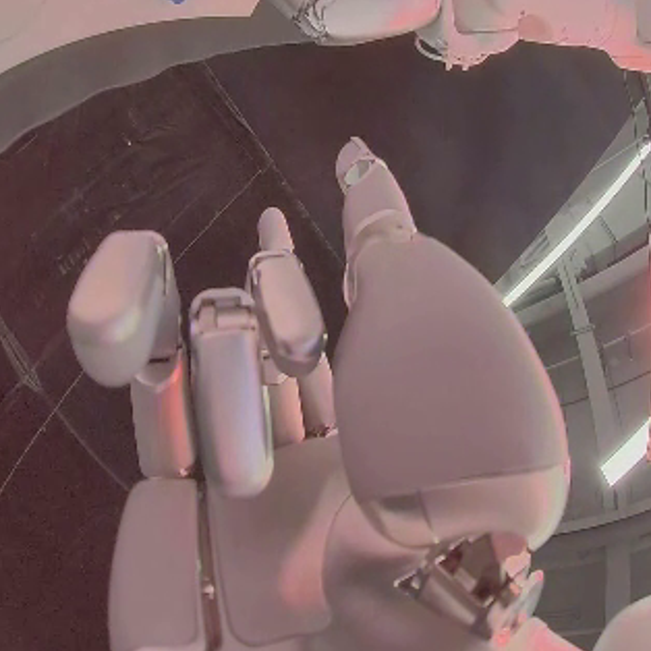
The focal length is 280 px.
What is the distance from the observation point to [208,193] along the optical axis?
740 mm

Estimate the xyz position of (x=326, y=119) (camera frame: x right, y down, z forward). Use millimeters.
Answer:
(-4, -494, 747)

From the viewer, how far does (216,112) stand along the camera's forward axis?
28.81 inches

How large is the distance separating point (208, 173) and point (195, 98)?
0.645ft

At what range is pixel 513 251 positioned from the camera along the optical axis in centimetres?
90.6

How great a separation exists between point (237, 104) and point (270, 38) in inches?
17.67

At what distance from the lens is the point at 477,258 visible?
0.946m

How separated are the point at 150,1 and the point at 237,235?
67.2 cm

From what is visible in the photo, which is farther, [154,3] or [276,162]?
[276,162]

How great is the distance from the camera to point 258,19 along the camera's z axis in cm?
30.1

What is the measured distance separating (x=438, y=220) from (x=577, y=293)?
2.370 metres

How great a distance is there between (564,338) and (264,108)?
289.6cm

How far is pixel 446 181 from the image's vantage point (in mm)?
803

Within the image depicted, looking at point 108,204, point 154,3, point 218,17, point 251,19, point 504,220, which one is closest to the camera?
point 154,3

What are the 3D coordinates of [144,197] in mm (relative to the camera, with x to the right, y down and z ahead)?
(-479, -245, 615)

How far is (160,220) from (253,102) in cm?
40.8

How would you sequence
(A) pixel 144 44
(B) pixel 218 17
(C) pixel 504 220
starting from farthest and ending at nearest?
(C) pixel 504 220 > (B) pixel 218 17 > (A) pixel 144 44

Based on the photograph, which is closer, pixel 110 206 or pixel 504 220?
pixel 110 206

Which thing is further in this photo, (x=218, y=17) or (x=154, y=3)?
(x=218, y=17)

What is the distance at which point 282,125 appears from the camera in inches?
30.86

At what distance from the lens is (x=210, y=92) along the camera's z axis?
2.318 ft

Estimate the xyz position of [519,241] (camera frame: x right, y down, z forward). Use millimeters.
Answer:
(731, -233, 876)

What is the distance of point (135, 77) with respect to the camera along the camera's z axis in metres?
0.215
